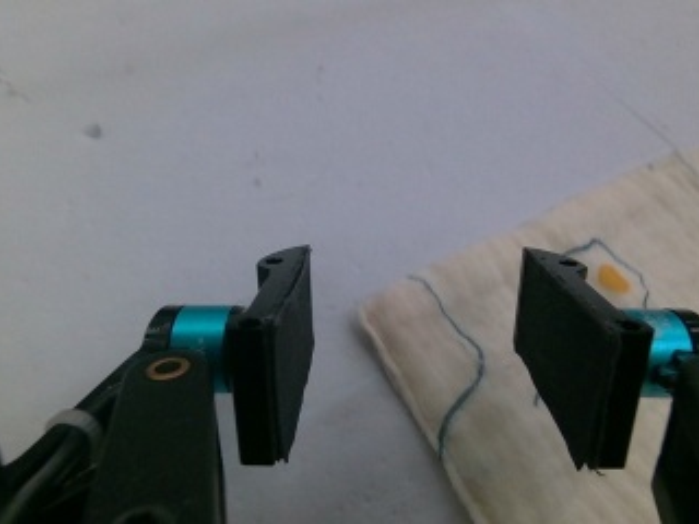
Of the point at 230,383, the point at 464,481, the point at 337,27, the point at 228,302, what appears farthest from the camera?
the point at 337,27

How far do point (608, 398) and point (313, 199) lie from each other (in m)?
0.10

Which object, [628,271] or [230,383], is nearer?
[230,383]

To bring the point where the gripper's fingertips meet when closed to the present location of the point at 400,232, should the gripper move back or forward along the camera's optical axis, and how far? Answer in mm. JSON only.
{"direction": "forward", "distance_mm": 33}

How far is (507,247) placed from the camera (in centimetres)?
14.5

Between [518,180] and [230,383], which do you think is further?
[518,180]

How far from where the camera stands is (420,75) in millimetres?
187

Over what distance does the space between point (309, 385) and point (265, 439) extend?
0.147 feet

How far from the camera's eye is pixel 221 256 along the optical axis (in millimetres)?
137

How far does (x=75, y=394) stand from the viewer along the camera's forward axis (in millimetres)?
115

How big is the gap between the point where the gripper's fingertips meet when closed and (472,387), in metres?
0.03

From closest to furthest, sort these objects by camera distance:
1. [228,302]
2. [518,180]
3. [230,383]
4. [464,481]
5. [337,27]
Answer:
[230,383] < [464,481] < [228,302] < [518,180] < [337,27]

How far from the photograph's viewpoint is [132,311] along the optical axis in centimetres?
12.7

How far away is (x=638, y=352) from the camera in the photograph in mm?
67

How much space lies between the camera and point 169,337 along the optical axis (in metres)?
0.08

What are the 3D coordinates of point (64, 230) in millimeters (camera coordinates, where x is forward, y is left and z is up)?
(139, 82, 9)

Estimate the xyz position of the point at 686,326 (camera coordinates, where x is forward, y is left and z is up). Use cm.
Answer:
(7.4, -5.5, -1.0)

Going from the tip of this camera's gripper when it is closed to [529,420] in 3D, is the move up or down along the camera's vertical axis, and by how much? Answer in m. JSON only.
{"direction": "down", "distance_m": 0.032}

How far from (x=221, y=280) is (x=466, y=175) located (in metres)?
0.09

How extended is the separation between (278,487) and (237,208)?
0.264 feet

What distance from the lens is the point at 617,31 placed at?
0.21 metres

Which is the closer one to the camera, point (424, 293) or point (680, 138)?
point (424, 293)

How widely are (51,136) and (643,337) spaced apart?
175 mm

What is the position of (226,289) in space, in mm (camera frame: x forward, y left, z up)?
(132, 34, -8)

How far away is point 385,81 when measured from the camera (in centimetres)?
18.4

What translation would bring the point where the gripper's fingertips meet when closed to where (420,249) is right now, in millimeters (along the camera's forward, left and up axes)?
(30, -7, 11)
